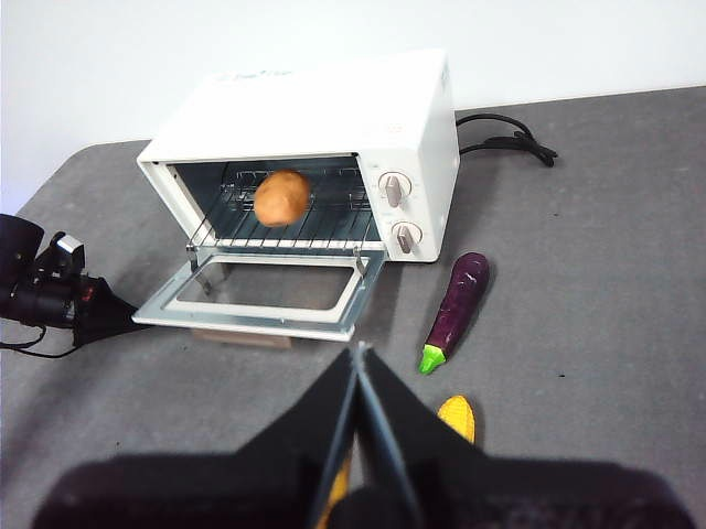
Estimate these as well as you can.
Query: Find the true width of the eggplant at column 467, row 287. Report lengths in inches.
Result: 1.5 inches
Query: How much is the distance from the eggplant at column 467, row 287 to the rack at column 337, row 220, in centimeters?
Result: 22.8 centimeters
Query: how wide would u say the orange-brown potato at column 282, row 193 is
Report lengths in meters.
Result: 0.067 meters
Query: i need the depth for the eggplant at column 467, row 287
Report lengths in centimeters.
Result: 57.4 centimeters
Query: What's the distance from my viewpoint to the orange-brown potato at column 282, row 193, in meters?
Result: 0.613 meters
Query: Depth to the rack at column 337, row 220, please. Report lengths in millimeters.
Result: 713 millimeters
